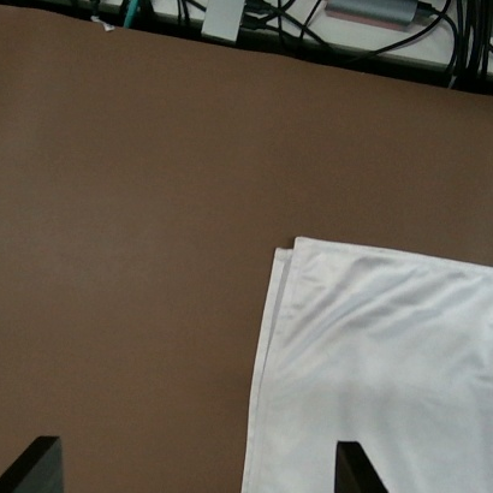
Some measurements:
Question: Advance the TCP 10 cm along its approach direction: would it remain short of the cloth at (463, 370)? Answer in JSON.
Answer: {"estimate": true}

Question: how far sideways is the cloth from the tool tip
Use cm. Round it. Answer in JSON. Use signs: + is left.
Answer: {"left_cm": -27}

